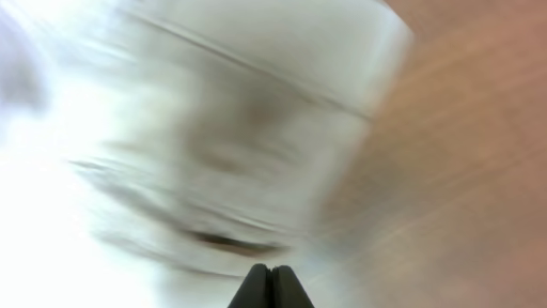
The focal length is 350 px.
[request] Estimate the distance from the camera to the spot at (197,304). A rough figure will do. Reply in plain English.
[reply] Relative to the camera, the spot at (197,304) sits at a depth of 22 cm.
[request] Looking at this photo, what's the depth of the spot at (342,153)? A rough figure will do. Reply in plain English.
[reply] Along the camera's viewing axis, the spot at (342,153) is 20 cm out.
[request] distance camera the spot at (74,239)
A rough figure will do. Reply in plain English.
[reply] Relative to the camera, the spot at (74,239) sits at a depth of 20 cm.
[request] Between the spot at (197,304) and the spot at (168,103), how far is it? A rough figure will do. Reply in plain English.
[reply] The actual distance between the spot at (168,103) and the spot at (197,304) is close to 13 cm.
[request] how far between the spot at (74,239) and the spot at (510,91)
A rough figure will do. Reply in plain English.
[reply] Going straight from the spot at (74,239) to the spot at (510,91) covers 26 cm.
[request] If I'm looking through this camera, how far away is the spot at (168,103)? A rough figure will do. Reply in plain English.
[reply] The z-distance from the camera to the spot at (168,103) is 18 cm.
